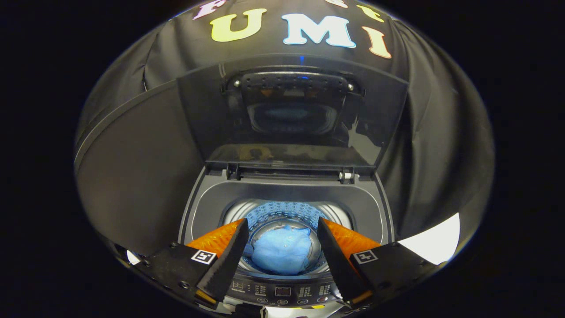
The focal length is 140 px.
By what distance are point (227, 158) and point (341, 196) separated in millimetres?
253

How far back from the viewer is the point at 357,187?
0.262m

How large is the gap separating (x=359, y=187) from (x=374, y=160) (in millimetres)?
71

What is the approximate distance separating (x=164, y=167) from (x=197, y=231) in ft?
0.502

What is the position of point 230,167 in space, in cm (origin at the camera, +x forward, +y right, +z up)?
(28.8, -11.5, -0.6)

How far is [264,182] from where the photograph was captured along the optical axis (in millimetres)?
268

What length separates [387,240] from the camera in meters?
0.178

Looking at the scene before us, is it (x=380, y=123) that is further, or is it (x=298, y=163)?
(x=298, y=163)

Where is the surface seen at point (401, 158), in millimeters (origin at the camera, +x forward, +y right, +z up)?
(654, 683, 43)

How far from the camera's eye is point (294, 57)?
0.137m

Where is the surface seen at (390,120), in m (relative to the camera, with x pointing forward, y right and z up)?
(0.190, 0.180, 0.088)

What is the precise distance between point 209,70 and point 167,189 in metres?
0.252

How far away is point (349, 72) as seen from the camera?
14.2 centimetres

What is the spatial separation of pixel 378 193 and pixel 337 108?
0.683ft

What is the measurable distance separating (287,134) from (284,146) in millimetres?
26

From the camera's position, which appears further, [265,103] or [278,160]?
[278,160]

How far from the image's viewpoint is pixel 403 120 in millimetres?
585

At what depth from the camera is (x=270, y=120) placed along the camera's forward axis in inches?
8.56

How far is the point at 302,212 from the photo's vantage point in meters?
0.291

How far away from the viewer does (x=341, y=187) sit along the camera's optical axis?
0.865 ft

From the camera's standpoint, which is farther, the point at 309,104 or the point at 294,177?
the point at 294,177
